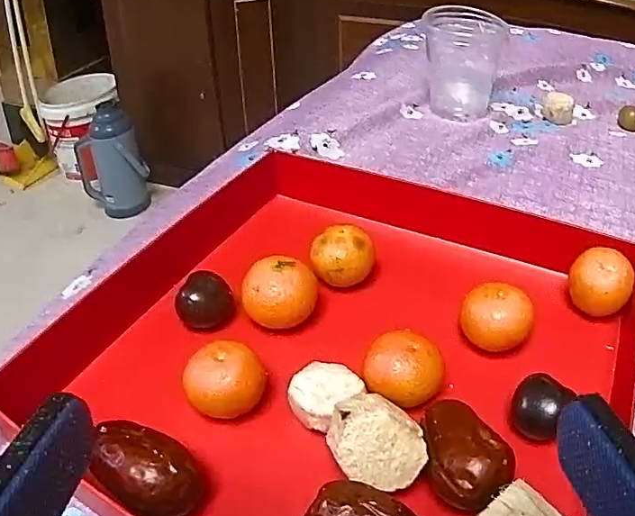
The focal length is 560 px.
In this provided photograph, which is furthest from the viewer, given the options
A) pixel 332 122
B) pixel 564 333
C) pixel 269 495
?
pixel 332 122

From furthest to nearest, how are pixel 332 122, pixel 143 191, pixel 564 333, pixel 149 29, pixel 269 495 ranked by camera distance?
pixel 143 191, pixel 149 29, pixel 332 122, pixel 564 333, pixel 269 495

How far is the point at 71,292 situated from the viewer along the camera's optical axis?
0.965 ft

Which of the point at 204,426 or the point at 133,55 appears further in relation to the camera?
the point at 133,55

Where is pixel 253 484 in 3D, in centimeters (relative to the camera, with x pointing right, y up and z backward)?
(-2.5, -8.7, -20.0)

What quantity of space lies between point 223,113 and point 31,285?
0.77 m

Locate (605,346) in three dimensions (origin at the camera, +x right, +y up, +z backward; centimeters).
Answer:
(14.3, -4.5, -24.8)

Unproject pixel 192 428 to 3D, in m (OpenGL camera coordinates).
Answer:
(-0.052, -0.071, -0.221)

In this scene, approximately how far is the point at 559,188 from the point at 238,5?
1.29 m

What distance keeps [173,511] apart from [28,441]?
10.7cm

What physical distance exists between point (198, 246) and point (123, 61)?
1.56 metres

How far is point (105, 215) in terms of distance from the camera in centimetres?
173.7

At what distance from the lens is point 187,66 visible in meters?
1.53

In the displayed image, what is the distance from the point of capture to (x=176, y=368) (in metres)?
0.25

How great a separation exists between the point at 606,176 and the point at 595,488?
353mm

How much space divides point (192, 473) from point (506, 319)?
5.85 inches

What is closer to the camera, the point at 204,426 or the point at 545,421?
the point at 545,421

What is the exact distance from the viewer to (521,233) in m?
0.29

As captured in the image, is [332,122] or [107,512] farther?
[332,122]

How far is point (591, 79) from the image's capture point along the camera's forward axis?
0.54 metres

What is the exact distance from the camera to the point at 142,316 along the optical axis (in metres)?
0.27

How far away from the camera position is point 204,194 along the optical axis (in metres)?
0.37

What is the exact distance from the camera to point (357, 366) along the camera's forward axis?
9.75 inches
